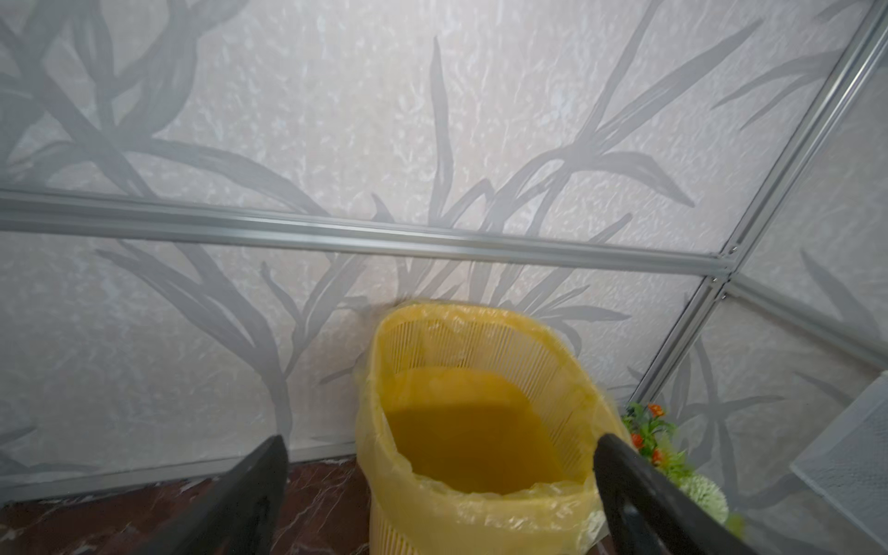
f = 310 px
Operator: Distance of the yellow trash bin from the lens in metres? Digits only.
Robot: 0.238
